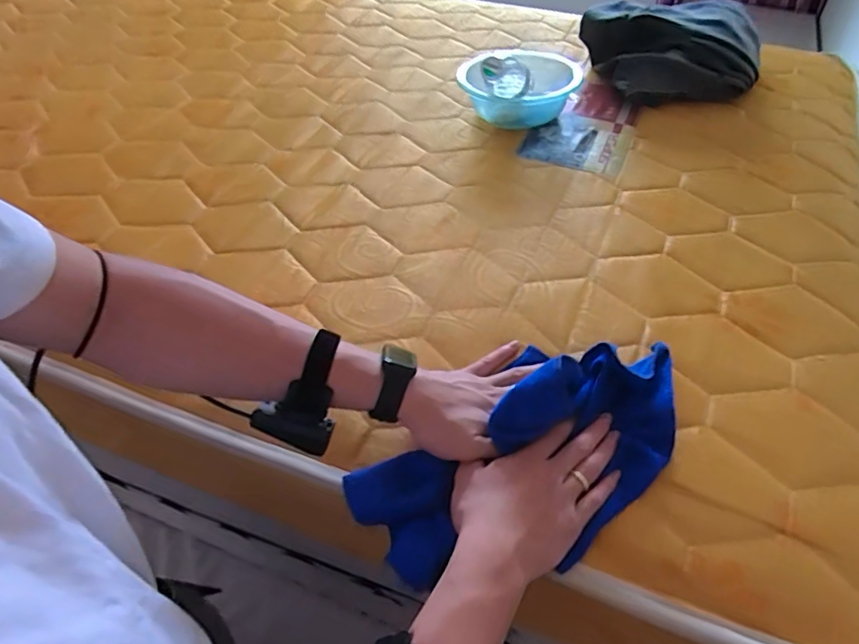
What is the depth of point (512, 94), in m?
0.904
